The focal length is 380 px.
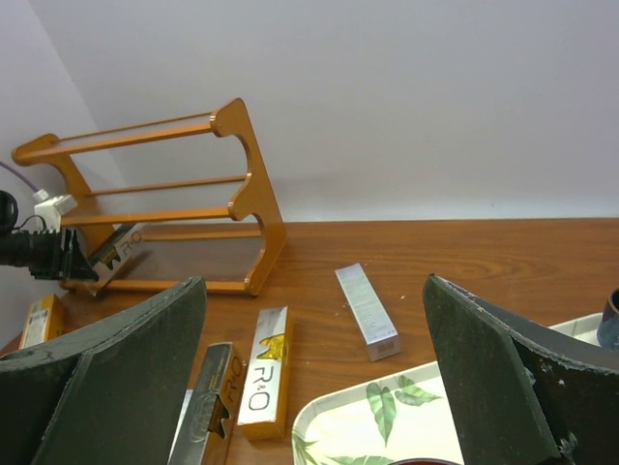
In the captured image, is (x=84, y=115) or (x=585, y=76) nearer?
(x=585, y=76)

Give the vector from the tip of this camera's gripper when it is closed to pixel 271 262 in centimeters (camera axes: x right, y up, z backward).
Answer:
(-8.8, -2.8, -59.9)

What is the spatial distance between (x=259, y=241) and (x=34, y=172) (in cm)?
51.4

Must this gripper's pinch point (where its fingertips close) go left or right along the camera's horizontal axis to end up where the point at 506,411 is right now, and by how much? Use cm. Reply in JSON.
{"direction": "right", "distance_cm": 4.4}

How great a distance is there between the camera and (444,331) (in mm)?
125

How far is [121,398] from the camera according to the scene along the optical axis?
0.285 ft

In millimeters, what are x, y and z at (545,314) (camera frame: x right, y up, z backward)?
(312, -104, -516)

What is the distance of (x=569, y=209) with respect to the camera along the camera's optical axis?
0.695 metres

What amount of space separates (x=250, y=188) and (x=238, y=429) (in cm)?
38.7

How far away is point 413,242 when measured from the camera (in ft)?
2.343

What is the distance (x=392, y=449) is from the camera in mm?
415

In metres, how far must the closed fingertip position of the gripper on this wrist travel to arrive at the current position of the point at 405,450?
0.350

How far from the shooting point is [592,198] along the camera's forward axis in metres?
0.672

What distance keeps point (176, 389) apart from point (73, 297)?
2.850 ft

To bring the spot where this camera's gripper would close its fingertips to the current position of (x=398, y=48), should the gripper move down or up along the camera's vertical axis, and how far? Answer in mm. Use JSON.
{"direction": "up", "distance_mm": 336}

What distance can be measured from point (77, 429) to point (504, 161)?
0.745 metres

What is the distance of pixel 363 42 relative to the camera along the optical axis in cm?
64.6

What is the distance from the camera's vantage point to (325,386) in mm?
505

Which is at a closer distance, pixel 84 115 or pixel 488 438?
pixel 488 438

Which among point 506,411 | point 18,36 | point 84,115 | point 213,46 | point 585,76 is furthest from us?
point 84,115

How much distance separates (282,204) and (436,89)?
42.0 cm

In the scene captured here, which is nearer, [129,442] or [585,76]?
[129,442]

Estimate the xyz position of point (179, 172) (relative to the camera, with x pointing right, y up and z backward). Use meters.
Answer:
(-0.349, 0.166, -0.961)

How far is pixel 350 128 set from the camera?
0.742 meters

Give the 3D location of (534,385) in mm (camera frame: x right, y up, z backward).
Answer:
(42, -28, -73)

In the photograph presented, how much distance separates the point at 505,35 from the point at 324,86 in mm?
308

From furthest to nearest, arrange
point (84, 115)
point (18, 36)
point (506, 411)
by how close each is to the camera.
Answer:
point (84, 115)
point (18, 36)
point (506, 411)
